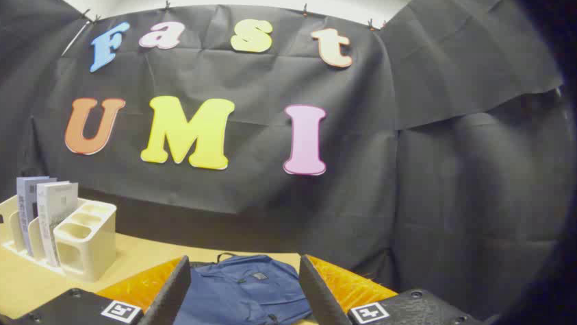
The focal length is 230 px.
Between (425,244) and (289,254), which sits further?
(289,254)

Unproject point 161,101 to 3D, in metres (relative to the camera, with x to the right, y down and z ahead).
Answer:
(-0.506, -0.298, 0.795)

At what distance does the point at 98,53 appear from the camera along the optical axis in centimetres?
72.9

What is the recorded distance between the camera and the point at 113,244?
17.34 inches

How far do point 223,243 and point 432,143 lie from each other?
92.9cm

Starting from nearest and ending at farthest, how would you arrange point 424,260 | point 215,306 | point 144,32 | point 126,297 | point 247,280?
point 126,297 < point 215,306 < point 247,280 < point 424,260 < point 144,32

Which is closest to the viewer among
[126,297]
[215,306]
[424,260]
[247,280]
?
[126,297]

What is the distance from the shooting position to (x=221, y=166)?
82.1 centimetres

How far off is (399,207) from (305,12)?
123.2cm

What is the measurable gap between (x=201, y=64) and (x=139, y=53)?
34.9cm

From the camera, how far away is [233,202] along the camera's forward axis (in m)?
0.811

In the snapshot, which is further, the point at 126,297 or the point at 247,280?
the point at 247,280

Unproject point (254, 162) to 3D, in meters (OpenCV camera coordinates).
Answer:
(-0.125, -0.003, 0.844)

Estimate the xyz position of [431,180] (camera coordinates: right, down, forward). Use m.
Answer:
(0.553, 0.063, 0.732)

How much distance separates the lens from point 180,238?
0.764m

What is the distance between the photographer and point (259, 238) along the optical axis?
0.834 metres

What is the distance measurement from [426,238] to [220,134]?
36.31 inches

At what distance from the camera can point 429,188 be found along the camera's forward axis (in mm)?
735

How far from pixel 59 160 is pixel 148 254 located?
2.181 feet

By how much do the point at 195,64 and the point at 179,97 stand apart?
0.202 m

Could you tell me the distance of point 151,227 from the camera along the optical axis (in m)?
0.735

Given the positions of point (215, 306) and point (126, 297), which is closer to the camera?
point (126, 297)

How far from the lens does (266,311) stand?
329 millimetres
